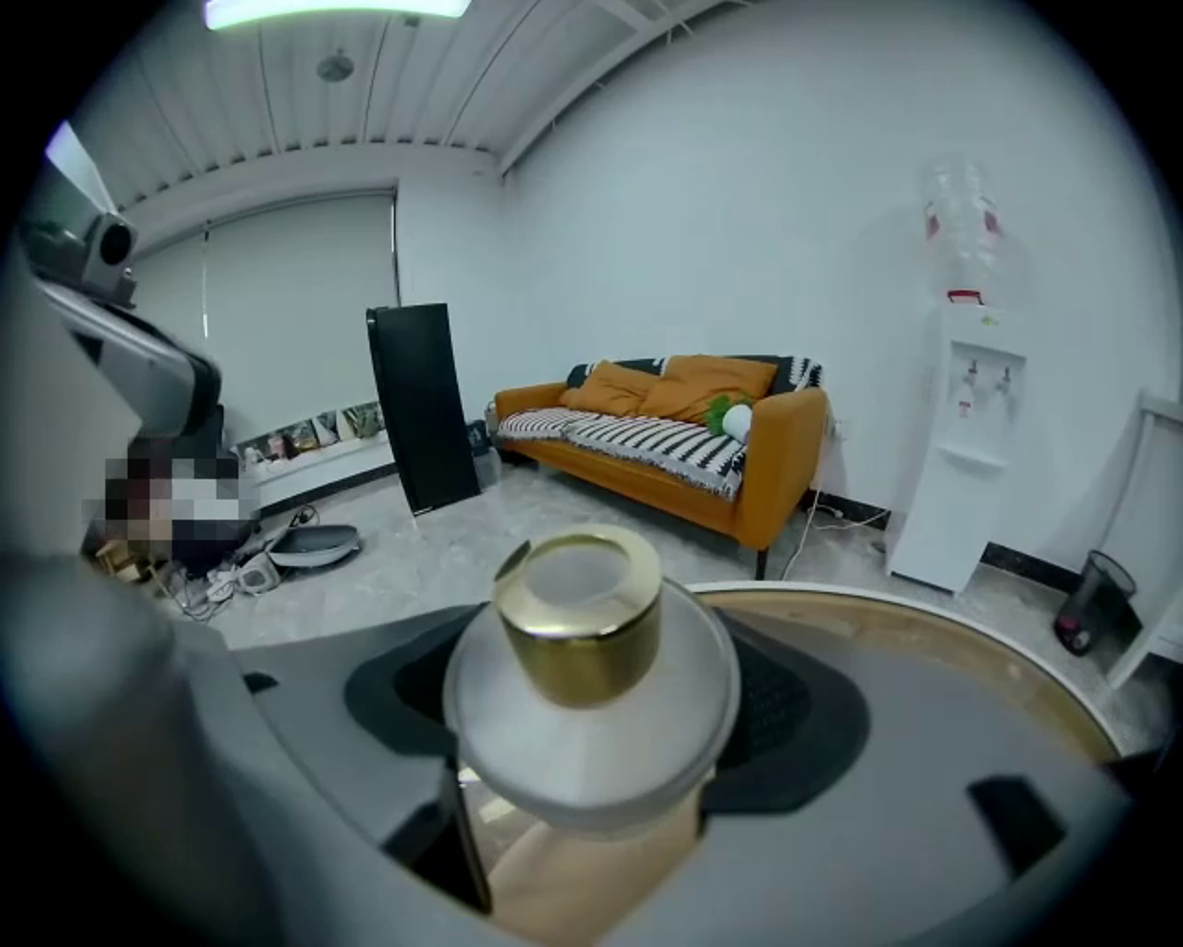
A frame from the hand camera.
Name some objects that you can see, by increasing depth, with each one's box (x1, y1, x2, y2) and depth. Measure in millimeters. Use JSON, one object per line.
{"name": "orange sofa", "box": [495, 383, 828, 579], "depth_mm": 583}
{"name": "striped blanket", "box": [499, 409, 745, 501], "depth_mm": 828}
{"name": "green and white plush toy", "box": [704, 394, 752, 444], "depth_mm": 851}
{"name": "orange pillow", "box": [638, 355, 776, 424], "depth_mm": 1191}
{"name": "black cabinet", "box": [366, 303, 481, 514], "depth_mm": 1305}
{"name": "orange pillow", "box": [560, 363, 658, 416], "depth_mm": 1523}

